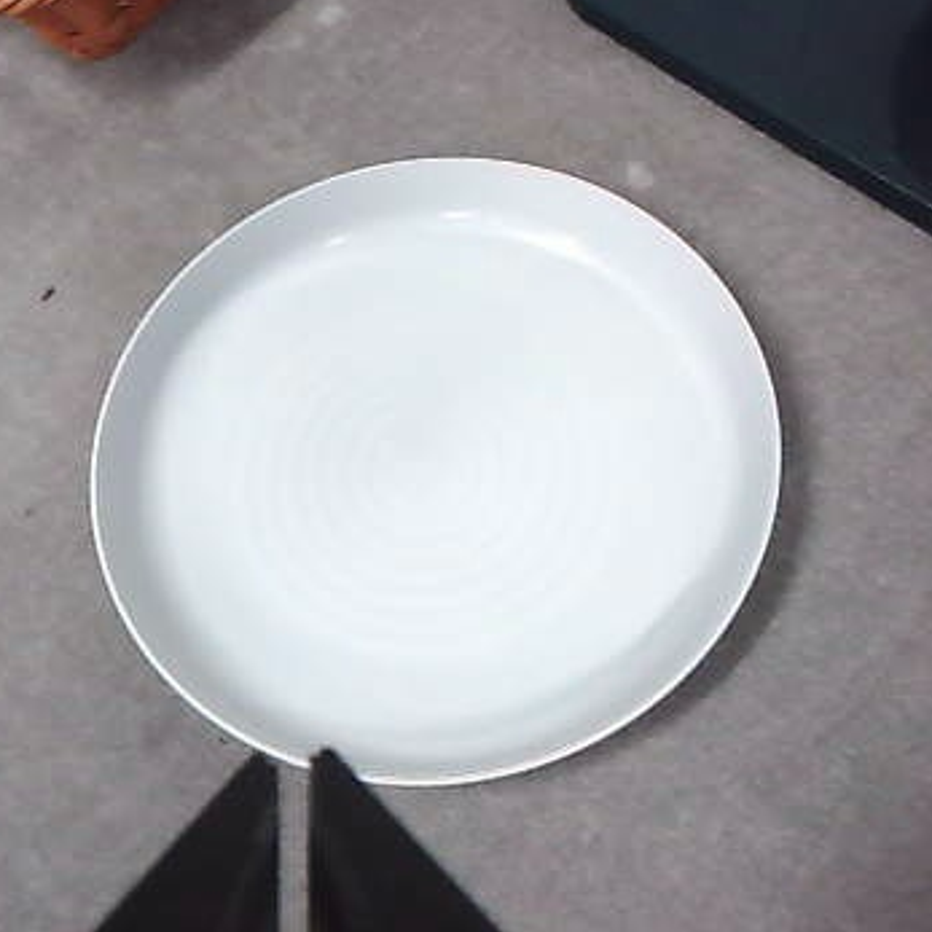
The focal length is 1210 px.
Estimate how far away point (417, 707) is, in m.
0.32
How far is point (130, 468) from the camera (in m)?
0.35
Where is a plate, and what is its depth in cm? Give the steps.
Location: (436, 444)
Endpoints: (92, 471), (777, 471)
Apparent size = 777 - 92 = 685 px
Physical size: about 18.5 cm
Distance = focal length * physical size / apparent size = 1210 * 18.5 / 685 = 32.7 cm
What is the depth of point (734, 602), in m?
0.30
